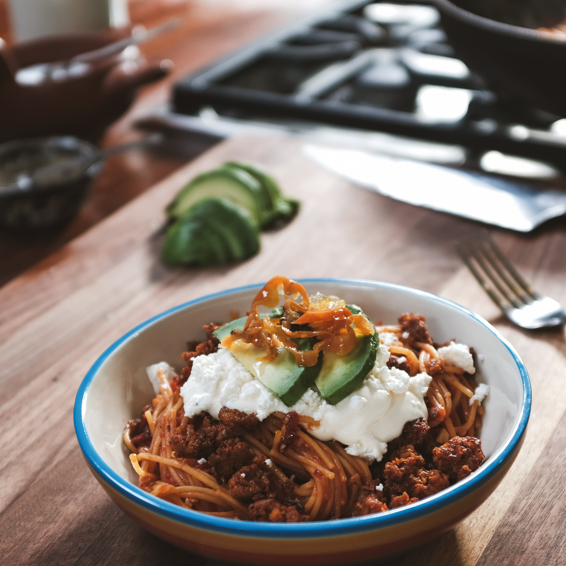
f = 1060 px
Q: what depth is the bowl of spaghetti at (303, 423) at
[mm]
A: 392 millimeters
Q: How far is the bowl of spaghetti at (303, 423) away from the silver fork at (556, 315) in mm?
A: 170 millimeters
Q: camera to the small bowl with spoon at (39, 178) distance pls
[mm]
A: 617 millimeters
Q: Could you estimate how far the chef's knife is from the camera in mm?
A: 582 millimeters
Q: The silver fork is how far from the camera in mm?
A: 502 millimeters
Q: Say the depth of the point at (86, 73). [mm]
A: 685 millimeters
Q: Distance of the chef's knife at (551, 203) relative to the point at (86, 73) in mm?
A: 311 millimeters
